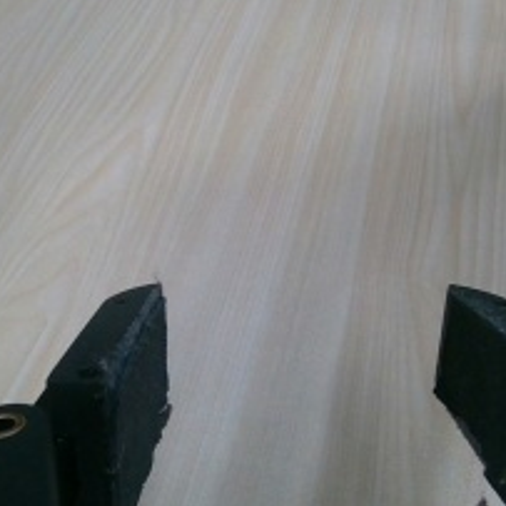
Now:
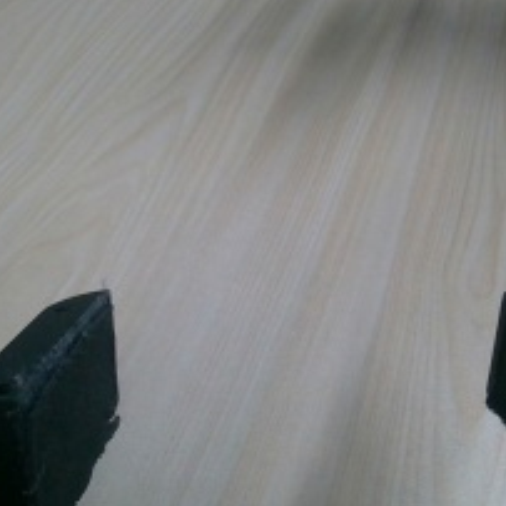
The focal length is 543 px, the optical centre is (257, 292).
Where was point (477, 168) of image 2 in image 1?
[432, 158]
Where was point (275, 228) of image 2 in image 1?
[239, 248]
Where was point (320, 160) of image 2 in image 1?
[277, 173]
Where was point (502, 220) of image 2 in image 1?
[460, 209]
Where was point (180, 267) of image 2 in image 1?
hidden
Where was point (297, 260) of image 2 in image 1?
[263, 278]
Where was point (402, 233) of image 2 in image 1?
[363, 235]
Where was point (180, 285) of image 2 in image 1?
hidden
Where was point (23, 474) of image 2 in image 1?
on the gripper
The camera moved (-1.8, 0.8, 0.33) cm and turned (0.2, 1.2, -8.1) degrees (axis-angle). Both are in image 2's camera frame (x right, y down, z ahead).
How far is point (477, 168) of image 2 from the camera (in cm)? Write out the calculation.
Match in image 1: (432, 158)
Lens distortion: small
With the camera's turn undone = (432, 158) rotated by (-0.2, -1.2, 8.1) degrees = (436, 186)
Parallax in x = 436 - 477 = -41 px
Pixels from centre = 436 - 257 = 179 px
Depth = (focal length * move right - pixels from centre * move ahead) / parallax = (543 * (-1.8) - 179 * 0.33) / (-41) = (-977.4 - 59.07) / (-41) = -1036.47 / (-41) = 25.3 cm
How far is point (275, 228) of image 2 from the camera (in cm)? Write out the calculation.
Match in image 1: (239, 248)
Lens distortion: small
With the camera's turn undone = (239, 248) rotated by (-0.2, -1.2, 8.1) degrees = (234, 247)
Parallax in x = 234 - 275 = -41 px
Pixels from centre = 234 - 257 = -23 px
Depth = (focal length * move right - pixels from centre * move ahead) / parallax = (543 * (-1.8) - (-23) * 0.33) / (-41) = (-977.4 - (-7.59)) / (-41) = -969.81 / (-41) = 23.7 cm
